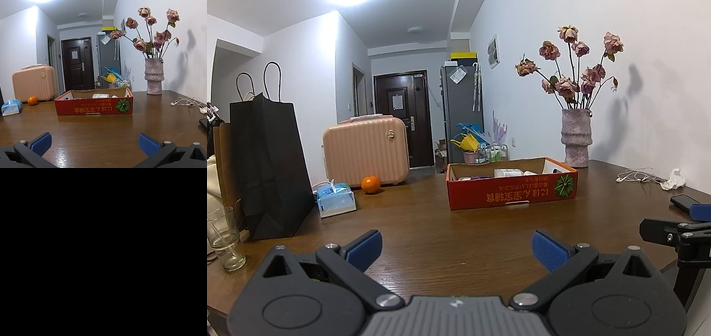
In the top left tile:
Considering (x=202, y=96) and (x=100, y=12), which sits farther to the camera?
(x=100, y=12)

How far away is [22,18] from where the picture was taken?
8.892ft

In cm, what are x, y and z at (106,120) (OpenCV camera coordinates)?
(1.2, 13.4, 48.4)

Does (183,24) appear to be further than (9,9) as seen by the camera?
No

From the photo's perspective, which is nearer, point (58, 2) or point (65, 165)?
point (65, 165)

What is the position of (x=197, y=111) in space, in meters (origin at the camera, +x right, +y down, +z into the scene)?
(0.428, 0.106, 0.492)

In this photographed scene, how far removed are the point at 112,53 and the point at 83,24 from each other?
220.6 centimetres

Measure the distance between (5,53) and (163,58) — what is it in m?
3.56

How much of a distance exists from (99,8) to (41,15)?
1.69 metres

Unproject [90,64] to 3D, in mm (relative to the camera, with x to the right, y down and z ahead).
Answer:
(-509, -761, 5196)

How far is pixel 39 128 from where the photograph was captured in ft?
1.40

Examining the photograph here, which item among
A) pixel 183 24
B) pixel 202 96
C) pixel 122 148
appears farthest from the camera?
pixel 183 24

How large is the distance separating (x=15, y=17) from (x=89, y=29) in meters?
2.90

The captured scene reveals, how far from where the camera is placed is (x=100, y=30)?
4995 mm

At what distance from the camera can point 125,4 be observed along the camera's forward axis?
6.978 ft

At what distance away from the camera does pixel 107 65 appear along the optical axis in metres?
3.46

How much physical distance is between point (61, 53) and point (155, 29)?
177.42 inches

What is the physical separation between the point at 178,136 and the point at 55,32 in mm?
5066

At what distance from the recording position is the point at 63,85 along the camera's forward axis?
515.9 centimetres

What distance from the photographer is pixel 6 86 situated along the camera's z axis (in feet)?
9.36

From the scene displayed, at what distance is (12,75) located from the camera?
31.23 inches

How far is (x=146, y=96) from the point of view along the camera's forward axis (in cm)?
82.5

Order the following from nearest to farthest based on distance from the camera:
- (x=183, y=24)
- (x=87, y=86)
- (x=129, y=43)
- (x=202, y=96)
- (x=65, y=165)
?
(x=65, y=165)
(x=202, y=96)
(x=183, y=24)
(x=129, y=43)
(x=87, y=86)
